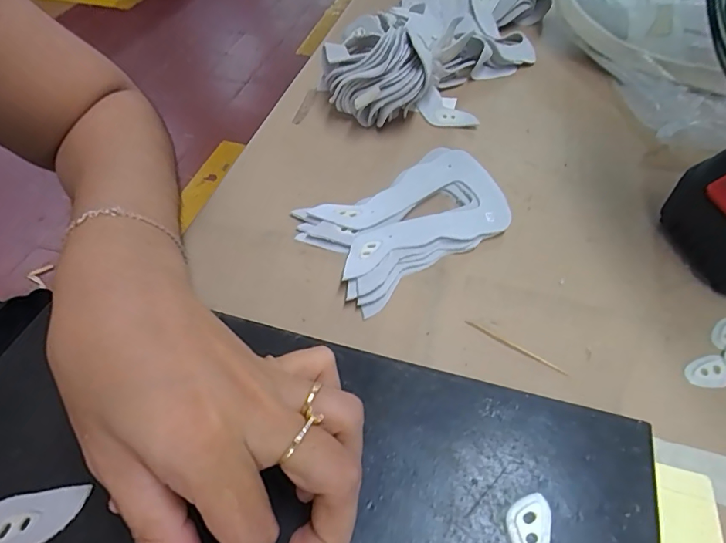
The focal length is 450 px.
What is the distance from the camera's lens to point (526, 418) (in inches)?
8.02

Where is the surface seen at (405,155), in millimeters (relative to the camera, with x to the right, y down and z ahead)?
(34, -95, 364)

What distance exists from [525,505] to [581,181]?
253 mm

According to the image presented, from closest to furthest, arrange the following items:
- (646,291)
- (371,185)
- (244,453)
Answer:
(244,453) → (646,291) → (371,185)

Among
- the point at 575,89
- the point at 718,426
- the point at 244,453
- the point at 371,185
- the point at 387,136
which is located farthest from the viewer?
the point at 575,89

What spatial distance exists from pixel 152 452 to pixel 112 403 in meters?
0.020

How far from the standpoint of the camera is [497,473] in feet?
0.620

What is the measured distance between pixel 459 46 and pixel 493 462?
36.0 centimetres

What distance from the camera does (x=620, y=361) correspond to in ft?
0.819

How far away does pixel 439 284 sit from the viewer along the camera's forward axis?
0.912 ft

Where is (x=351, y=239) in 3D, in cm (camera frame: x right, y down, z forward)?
(-0.8, -2.1, 29.1)

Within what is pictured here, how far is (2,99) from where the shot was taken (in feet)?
0.797

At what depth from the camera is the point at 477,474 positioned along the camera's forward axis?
18.9 centimetres

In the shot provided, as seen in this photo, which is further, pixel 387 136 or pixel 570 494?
pixel 387 136

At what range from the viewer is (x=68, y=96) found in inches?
10.15

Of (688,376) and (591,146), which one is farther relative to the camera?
(591,146)

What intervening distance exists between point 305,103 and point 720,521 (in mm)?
390

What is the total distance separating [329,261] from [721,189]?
9.32 inches

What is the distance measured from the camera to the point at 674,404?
0.232 m

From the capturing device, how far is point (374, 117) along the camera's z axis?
37.7cm

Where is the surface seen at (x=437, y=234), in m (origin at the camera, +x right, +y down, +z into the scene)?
(0.048, -0.024, 0.288)

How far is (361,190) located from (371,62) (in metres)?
0.094

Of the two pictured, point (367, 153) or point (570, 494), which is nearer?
point (570, 494)
